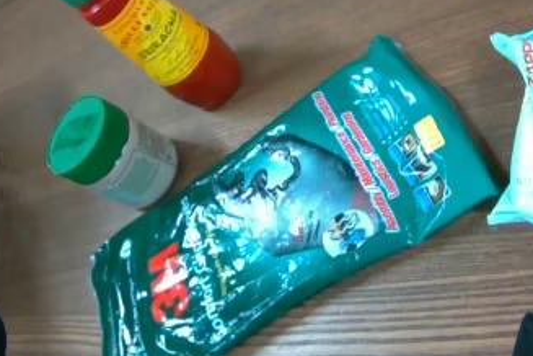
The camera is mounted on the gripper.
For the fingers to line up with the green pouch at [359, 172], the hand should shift 6.0 centimeters to the right.
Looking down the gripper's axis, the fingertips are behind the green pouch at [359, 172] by 21.3 centimeters.
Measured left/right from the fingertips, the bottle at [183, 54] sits 5.8 centimeters to the left.
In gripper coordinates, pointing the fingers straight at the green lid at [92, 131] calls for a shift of 12.2 centimeters to the left and 7.9 centimeters down.
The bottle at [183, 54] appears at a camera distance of 39.0 centimeters.
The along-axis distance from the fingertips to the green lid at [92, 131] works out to 27.9 centimeters.
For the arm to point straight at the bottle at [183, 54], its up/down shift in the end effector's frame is 3.1 centimeters down.
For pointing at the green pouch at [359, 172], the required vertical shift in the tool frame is down.
